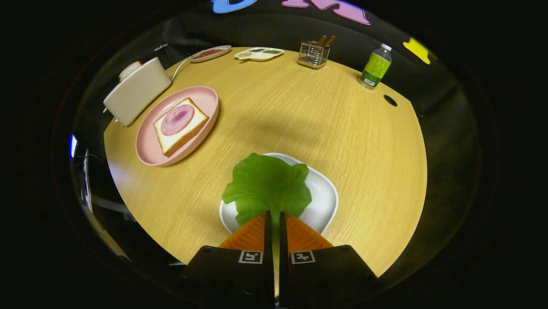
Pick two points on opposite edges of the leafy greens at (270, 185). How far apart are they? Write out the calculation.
True size ≈ 10.9 cm
Edges: (222, 193), (305, 180)
Apparent size = sqrt((305 - 222)^2 + (193 - 180)^2) = 84 px
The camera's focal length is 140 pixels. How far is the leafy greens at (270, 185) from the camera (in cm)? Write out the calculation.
Distance from the camera = focal length * true size / apparent size = 140 * 10.9 / 84 = 18.2 cm
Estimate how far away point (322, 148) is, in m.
0.223
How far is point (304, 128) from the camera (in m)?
0.240
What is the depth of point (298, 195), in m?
0.167
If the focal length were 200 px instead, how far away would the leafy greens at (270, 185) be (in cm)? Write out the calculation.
Distance from the camera = focal length * true size / apparent size = 200 * 10.9 / 84 = 26.0 cm
